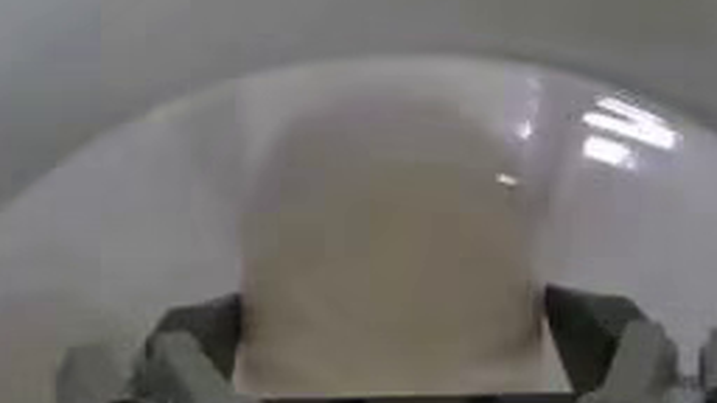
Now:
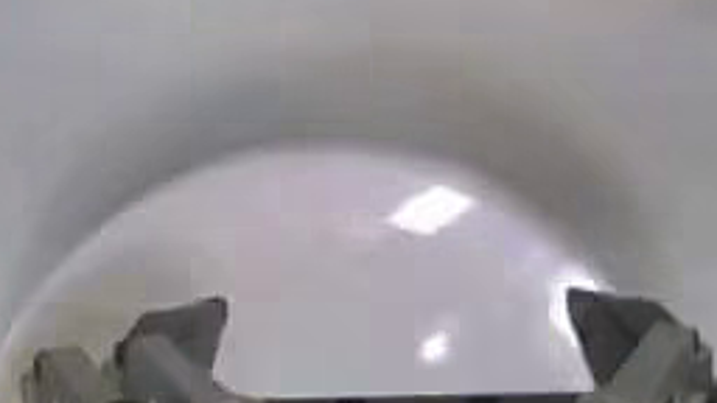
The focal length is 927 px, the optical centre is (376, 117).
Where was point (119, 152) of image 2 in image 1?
out of view
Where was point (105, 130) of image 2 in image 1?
out of view
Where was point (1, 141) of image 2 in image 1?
out of view
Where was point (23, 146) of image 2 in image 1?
out of view
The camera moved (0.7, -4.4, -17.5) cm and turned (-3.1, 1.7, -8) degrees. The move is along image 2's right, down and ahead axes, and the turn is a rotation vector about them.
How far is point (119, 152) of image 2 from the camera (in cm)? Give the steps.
Match in image 1: out of view, so can't triangulate
Depth ~ 42.8 cm
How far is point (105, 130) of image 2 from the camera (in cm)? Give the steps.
Match in image 1: out of view, so can't triangulate
Depth ~ 42.8 cm
